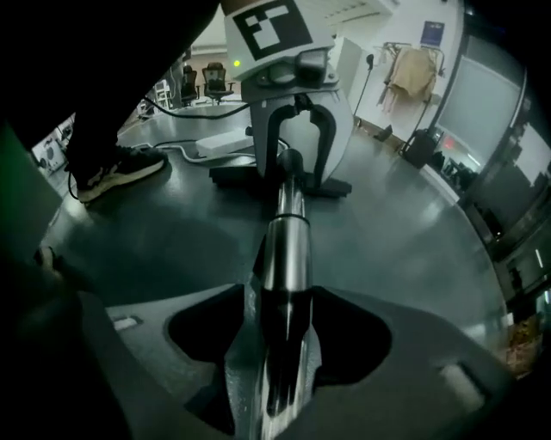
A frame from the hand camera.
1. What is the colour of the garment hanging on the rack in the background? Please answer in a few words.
Beige or tan
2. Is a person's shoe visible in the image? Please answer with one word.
Yes
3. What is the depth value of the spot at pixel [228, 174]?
211 millimeters
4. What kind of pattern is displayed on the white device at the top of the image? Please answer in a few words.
A black-and-white square marker
